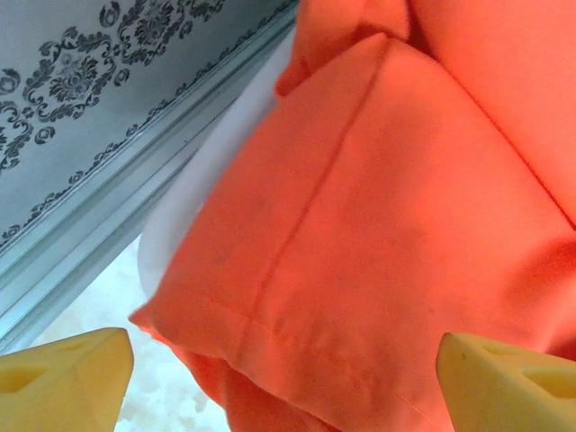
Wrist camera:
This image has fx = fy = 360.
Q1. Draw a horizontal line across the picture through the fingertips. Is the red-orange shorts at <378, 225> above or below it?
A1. The red-orange shorts at <378, 225> appears above the fingertips in the picture.

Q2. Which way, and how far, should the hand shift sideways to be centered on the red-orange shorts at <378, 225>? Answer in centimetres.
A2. Best guess: 3 cm to the right.

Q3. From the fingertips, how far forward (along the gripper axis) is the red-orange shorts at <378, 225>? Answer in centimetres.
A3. 4 cm in the pointing direction.

